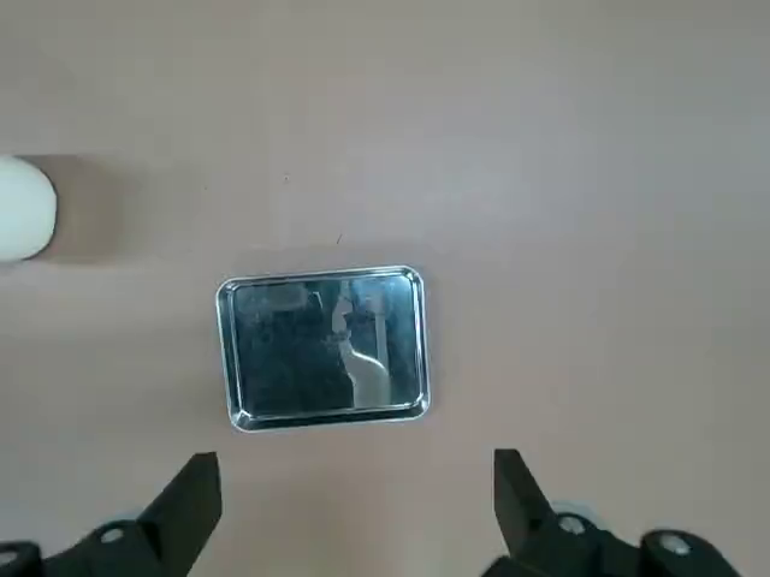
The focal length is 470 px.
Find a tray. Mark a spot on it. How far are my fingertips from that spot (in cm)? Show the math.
Where the fingertips would meet: pixel (361, 453), depth ~ 15.6 cm
Tray: pixel (324, 346), depth ~ 61.4 cm
Forward = object depth - fingertip depth = 61.4 - 15.6 = 45.8 cm
Right of the fingertips ~ -7.3 cm
Down from the fingertips ~ 2.0 cm
Total distance = sqrt(forward**2 + right**2 + down**2) = sqrt(45.8**2 + (-7.3)**2 + 2.0**2) = 46.4 cm
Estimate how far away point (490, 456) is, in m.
0.641
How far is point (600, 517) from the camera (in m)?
0.653
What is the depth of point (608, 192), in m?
0.608
